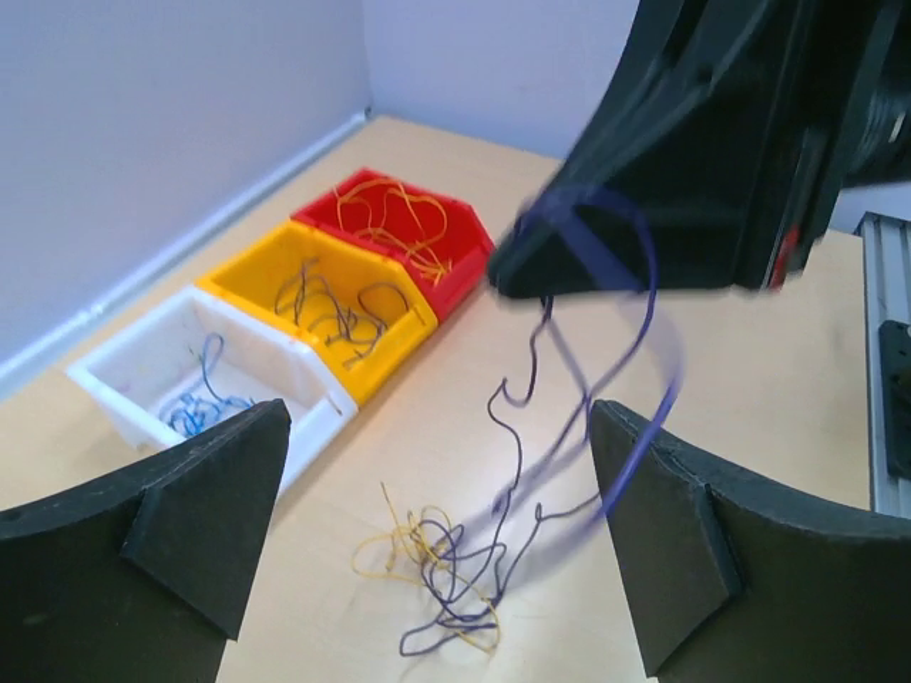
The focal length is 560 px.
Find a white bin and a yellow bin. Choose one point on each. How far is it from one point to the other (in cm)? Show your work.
White bin: at (147, 363), depth ≈ 46.4 cm
Yellow bin: at (330, 292), depth ≈ 56.9 cm
Gap in the image plane ≈ 14.8 cm
Depth gap = 56.9 − 46.4 = 10.5 cm
Distance = √(gap in the image plane² + depth gap²) = √(14.8² + 10.5²) = 18.1 cm
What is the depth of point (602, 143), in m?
0.171
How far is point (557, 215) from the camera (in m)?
0.162
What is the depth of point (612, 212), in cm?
16.6
